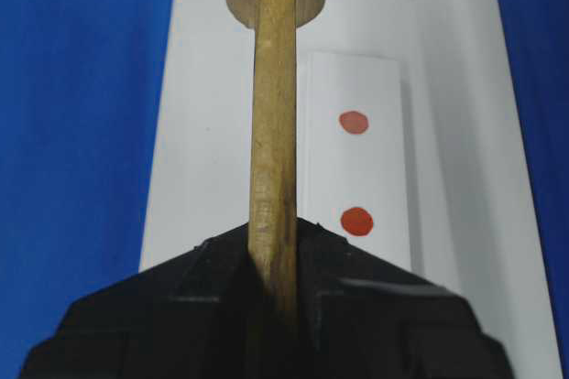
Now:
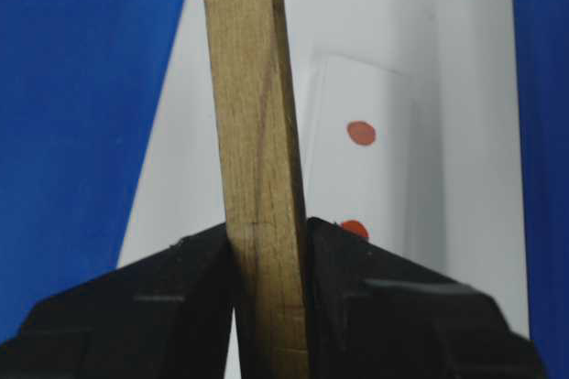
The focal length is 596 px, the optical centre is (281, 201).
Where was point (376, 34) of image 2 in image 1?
[359, 26]
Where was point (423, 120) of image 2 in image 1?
[416, 102]
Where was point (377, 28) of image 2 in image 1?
[360, 21]
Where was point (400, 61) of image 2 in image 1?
[387, 49]
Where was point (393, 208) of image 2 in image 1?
[394, 190]
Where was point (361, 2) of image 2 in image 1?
out of view
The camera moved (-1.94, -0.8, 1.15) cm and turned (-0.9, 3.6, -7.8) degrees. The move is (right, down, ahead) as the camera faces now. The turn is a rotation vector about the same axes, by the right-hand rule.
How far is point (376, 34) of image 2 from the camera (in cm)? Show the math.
In image 1: (359, 26)
Lens distortion: small
Without the rotation = (359, 26) rotated by (0.9, -3.6, 7.8) degrees = (345, 27)
Shift in x = 345 - 376 = -31 px
Pixels from centre = 345 - 281 = 64 px
Depth = (focal length · move right - pixels from centre · move ahead) / shift = (596 · (-1.94) - 64 · 1.15) / (-31) = (-1156.24 - 73.6) / (-31) = -1229.84 / (-31) = 39.7 cm
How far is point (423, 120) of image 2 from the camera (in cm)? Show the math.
In image 1: (416, 102)
Lens distortion: small
Without the rotation = (416, 102) rotated by (0.9, -3.6, 7.8) degrees = (390, 110)
Shift in x = 390 - 423 = -33 px
Pixels from centre = 390 - 281 = 109 px
Depth = (focal length · move right - pixels from centre · move ahead) / shift = (596 · (-1.94) - 109 · 1.15) / (-33) = (-1156.24 - 125.35) / (-33) = -1281.59 / (-33) = 38.8 cm
